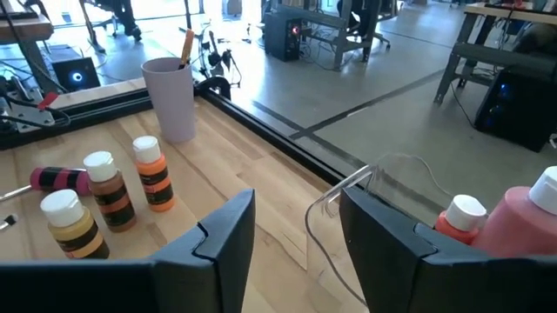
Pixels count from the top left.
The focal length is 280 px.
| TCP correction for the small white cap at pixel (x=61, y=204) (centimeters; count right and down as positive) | [-19.8, +7.1] |
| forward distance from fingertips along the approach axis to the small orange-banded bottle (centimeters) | 20.7 |
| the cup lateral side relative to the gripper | left |
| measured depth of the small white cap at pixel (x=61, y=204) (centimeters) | 24.2 |
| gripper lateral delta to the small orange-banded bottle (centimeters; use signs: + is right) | -15.8 |
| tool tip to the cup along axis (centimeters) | 35.0 |
